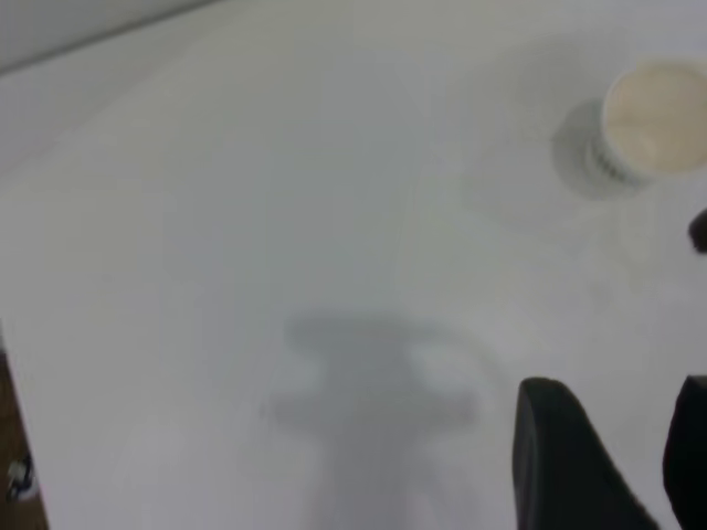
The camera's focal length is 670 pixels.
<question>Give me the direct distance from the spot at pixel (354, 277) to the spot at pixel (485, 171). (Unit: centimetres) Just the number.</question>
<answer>15.2</answer>
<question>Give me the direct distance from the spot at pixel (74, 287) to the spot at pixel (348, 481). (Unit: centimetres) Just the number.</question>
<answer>30.7</answer>
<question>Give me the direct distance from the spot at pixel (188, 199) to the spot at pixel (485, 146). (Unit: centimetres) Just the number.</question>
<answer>27.7</answer>
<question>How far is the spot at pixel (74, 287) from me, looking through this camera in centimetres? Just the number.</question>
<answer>62.9</answer>
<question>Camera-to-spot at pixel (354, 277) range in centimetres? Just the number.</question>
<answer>60.7</answer>
